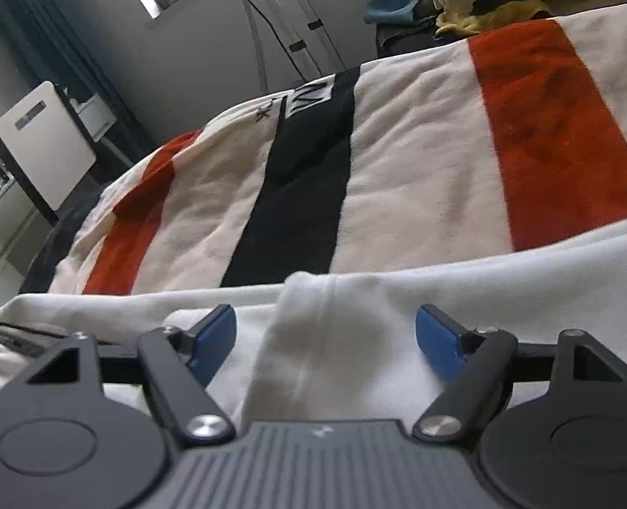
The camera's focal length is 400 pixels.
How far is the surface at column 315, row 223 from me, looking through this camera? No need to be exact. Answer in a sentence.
I'd say 12 inches.
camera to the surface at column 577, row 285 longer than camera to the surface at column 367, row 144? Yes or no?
no
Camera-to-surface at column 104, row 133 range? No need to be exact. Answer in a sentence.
The depth is 60 inches.
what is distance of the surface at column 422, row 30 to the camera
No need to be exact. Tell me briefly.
Estimated at 36 inches.
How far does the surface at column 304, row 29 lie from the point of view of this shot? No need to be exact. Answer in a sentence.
That's 49 inches.
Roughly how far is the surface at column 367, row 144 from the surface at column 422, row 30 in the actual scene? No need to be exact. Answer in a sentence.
My estimate is 32 inches.
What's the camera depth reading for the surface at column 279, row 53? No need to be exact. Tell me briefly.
Around 51 inches.
